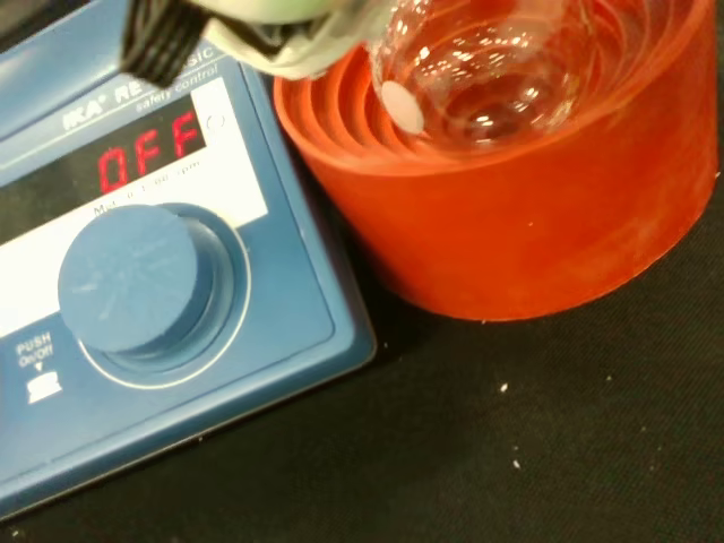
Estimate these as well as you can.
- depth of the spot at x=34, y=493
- The camera is 14.8 centimeters from the spot at x=34, y=493.
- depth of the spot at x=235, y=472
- The camera is 15.7 centimeters from the spot at x=235, y=472.
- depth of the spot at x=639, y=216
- The camera is 13.9 centimeters from the spot at x=639, y=216.
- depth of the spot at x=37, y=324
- The camera is 15.5 centimeters from the spot at x=37, y=324.
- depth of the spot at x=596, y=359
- The camera is 14.3 centimeters from the spot at x=596, y=359.
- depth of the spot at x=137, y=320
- The camera is 13.5 centimeters from the spot at x=137, y=320.
